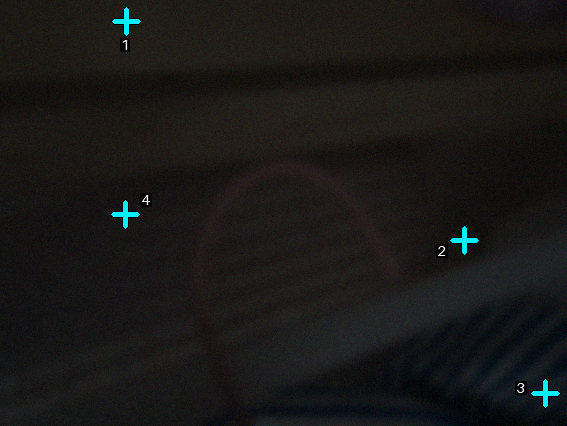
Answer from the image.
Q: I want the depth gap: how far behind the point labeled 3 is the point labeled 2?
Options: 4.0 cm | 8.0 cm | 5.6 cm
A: 8.0 cm
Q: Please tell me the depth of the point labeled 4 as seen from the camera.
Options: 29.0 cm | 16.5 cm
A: 16.5 cm
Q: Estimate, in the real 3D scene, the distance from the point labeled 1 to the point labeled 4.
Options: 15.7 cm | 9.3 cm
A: 9.3 cm
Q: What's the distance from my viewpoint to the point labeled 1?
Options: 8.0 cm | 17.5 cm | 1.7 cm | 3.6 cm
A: 17.5 cm
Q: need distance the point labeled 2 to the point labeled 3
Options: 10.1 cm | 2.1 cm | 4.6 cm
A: 10.1 cm
